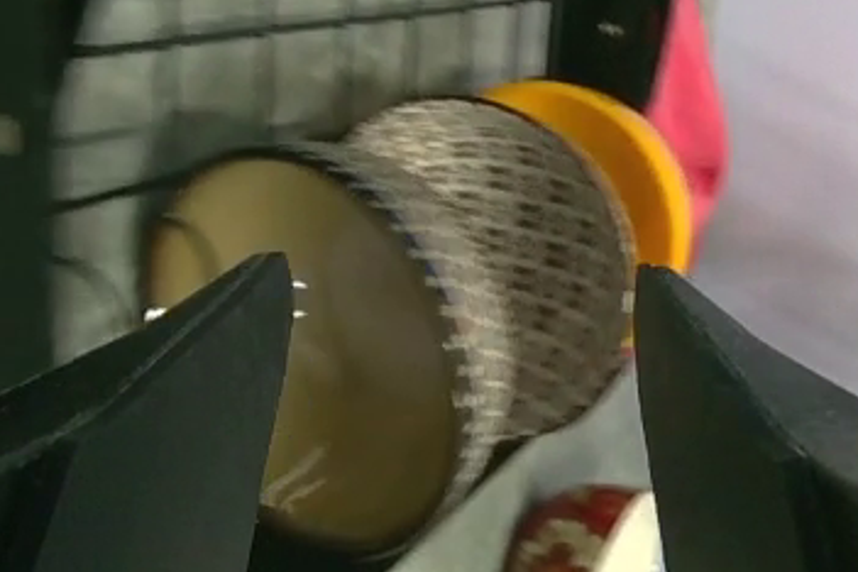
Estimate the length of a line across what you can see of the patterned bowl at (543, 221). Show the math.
Actual span ≈ 10.3 cm
Opposite edges: (444, 98), (603, 390)
Apparent span = √((603 − 444)² + (390 − 98)²) = 332 px
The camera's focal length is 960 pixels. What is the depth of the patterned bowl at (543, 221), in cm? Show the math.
Distance from the camera = focal length × actual span / apparent span = 960 × 10.3 / 332 = 29.8 cm
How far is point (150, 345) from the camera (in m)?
0.10
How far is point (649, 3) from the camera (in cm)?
40.4
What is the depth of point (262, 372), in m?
0.13
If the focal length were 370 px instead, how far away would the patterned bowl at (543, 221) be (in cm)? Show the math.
Distance from the camera = focal length × actual span / apparent span = 370 × 10.3 / 332 = 11.5 cm
